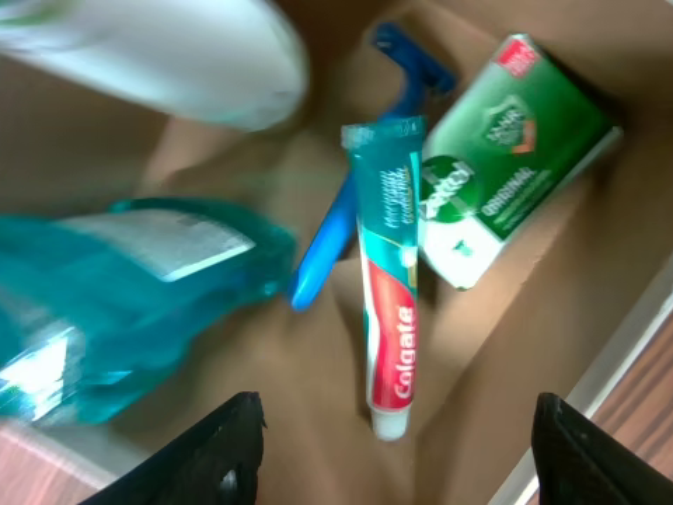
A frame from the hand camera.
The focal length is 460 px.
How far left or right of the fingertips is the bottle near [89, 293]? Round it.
left 7 cm
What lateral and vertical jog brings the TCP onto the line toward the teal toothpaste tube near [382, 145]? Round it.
left 1 cm, up 4 cm
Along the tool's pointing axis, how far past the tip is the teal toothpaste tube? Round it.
7 cm
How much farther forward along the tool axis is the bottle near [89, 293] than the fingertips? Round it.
1 cm
